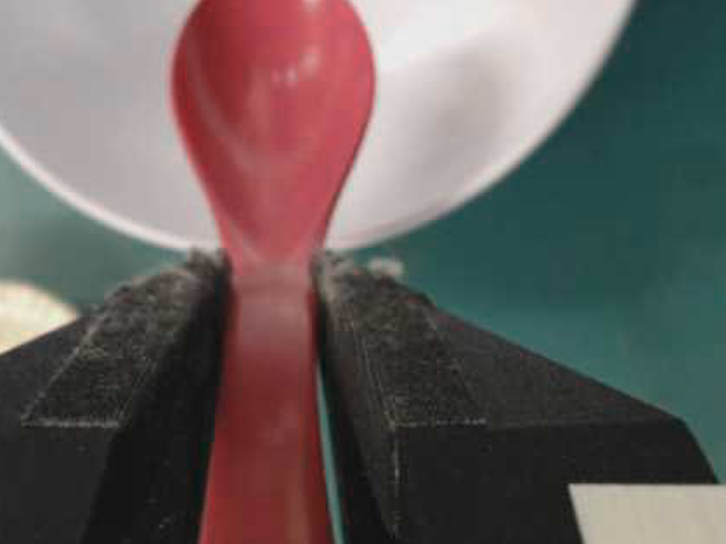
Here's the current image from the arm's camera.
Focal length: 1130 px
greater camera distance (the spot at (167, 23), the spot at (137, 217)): spot at (167, 23)
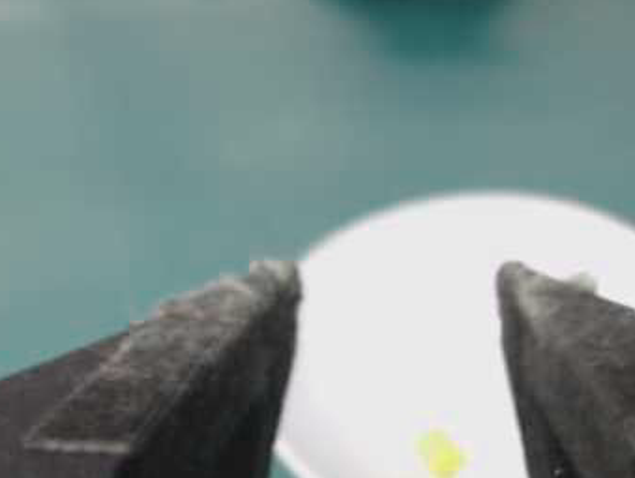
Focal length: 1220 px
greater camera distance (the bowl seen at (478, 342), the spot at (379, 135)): spot at (379, 135)
